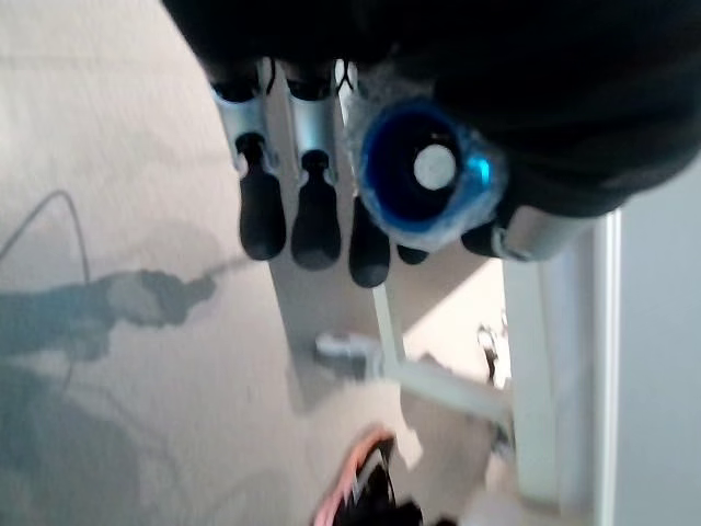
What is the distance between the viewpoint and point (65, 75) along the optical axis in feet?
1.340

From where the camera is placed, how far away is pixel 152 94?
46.6 centimetres

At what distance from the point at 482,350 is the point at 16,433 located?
3.418ft

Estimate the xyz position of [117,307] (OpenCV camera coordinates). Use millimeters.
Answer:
(-317, 34, 456)

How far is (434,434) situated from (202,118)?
89.1 cm

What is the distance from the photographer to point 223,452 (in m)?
0.552

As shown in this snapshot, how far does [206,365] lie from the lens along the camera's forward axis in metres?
0.532

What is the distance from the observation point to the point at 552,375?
284mm

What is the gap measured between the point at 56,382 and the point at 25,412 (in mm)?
42

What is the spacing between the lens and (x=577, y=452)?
0.965 feet

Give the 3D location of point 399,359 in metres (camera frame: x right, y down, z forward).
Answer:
(0.067, 0.126, 0.549)

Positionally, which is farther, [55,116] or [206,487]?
[206,487]

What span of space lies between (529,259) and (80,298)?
0.520 m

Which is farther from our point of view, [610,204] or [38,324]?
[38,324]

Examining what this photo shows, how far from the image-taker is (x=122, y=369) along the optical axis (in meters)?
0.463

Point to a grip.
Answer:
(423,169)

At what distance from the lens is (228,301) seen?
21.57 inches

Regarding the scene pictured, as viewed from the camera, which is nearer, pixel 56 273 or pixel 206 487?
pixel 56 273
